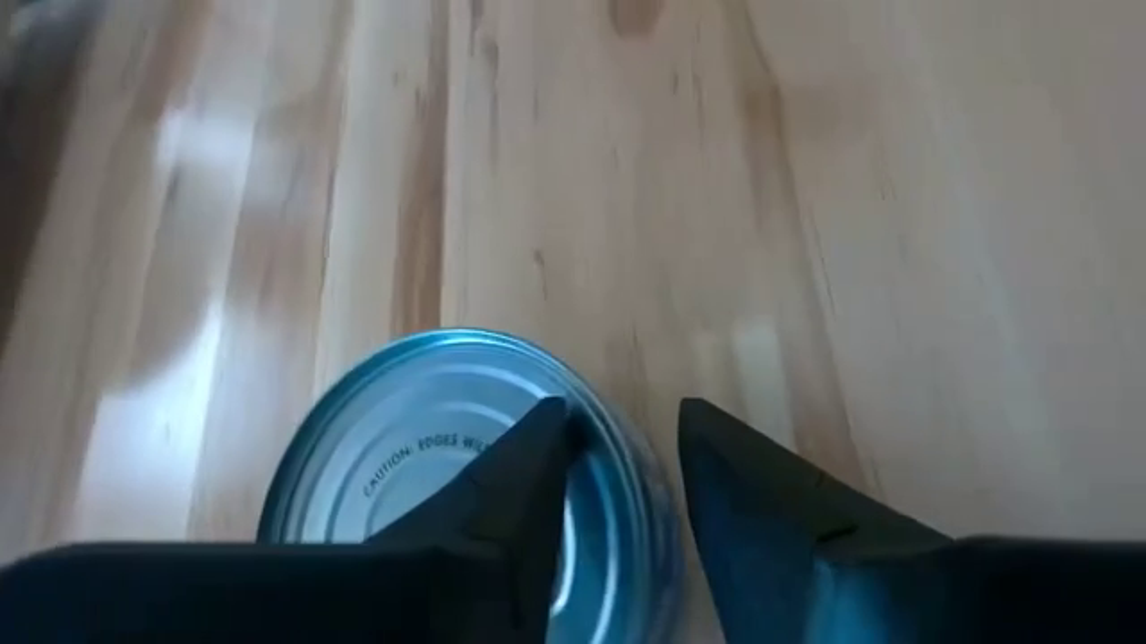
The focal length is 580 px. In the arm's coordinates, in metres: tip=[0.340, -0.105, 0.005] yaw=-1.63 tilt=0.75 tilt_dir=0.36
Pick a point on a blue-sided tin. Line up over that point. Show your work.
Blue-sided tin: pixel (443, 390)
Going straight down, the gripper lands at: (630, 428)
Error right in the image ~ -0.031 m
Error up in the image ~ 0.007 m
Image right, in the arm's axes = (cos(yaw), sin(yaw)) = (cos(-1.63), sin(-1.63)) = (-0.059, -0.998)
Image up, in the arm's axes = (-sin(yaw), cos(yaw)) = (0.998, -0.059)
Move = error right * image right + error up * image up = -0.031 * (-0.059, -0.998) + 0.007 * (0.998, -0.059) = (0.009, 0.031) m
Target = tip + move = (0.340, -0.105) + (0.009, 0.031) = (0.349, -0.074) m
Distance to move = sqrt(0.009**2 + 0.031**2) = 0.032 m
Lined up already (within 0.02 m)? 0.032 >= 0.02, so no
